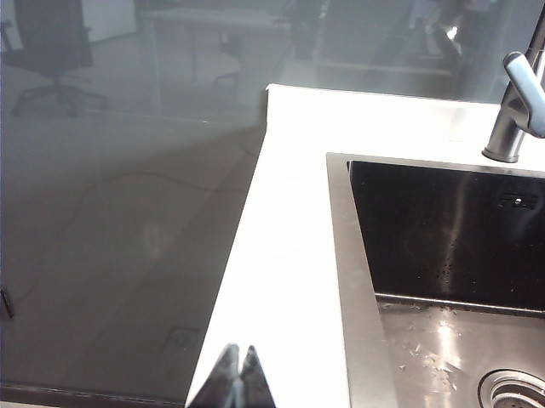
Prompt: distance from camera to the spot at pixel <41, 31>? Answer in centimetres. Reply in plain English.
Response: In this image, the depth of the spot at pixel <41, 31> is roughly 56.6 cm.

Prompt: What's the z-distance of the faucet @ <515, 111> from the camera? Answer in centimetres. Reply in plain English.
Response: Relative to the camera, the faucet @ <515, 111> sits at a depth of 48.3 cm.

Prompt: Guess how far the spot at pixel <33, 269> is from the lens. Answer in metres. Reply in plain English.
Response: The z-distance from the camera to the spot at pixel <33, 269> is 0.774 m.

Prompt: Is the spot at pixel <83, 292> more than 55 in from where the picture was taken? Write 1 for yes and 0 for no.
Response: 0

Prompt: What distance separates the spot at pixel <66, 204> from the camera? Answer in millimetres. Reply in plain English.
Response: Measured from the camera, the spot at pixel <66, 204> is 700 mm away.

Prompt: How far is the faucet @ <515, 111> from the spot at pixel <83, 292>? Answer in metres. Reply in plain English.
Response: As the crow flies, the faucet @ <515, 111> to the spot at pixel <83, 292> is 0.815 m.

